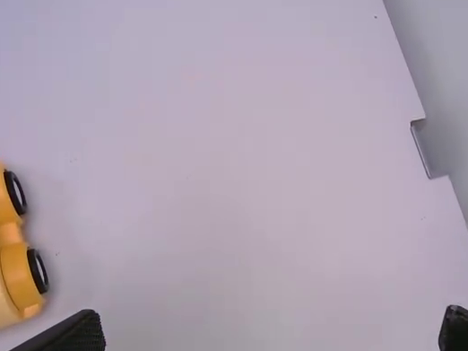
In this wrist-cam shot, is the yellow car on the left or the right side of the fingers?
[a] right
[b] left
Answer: b
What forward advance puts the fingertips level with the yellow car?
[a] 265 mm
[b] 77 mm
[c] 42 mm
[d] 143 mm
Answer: b
